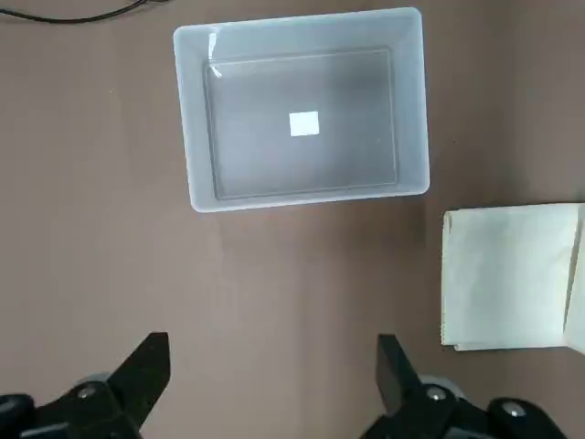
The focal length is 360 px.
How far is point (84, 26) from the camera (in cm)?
54.7
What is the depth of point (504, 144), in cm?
57.2
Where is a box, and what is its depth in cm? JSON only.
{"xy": [194, 187], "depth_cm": 48.3}
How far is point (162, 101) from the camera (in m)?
0.560
